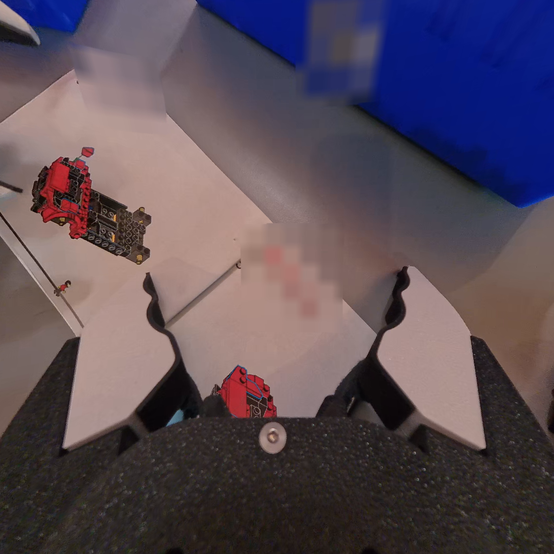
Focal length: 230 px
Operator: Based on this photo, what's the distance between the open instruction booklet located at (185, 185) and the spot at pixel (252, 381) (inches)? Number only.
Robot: 4.9
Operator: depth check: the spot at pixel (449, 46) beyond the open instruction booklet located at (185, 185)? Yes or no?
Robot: no
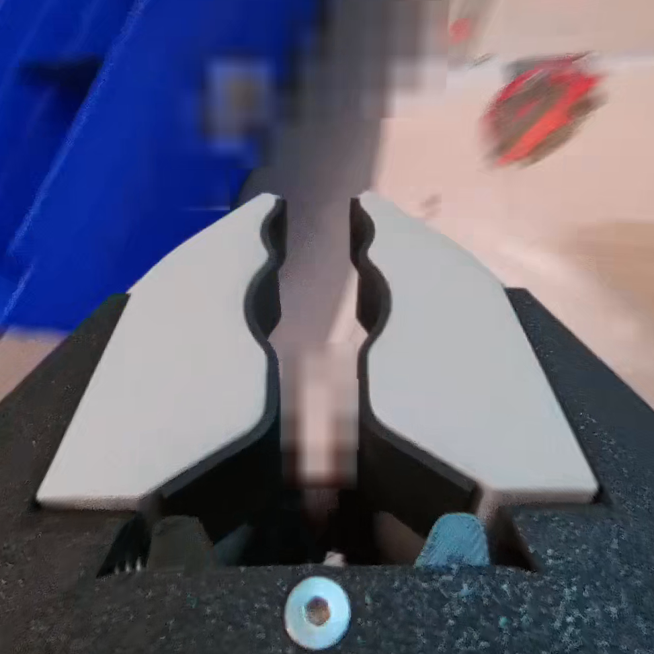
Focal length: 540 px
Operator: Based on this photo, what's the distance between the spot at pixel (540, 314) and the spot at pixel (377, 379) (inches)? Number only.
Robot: 1.2
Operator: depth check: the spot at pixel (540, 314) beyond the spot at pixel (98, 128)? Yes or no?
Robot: no
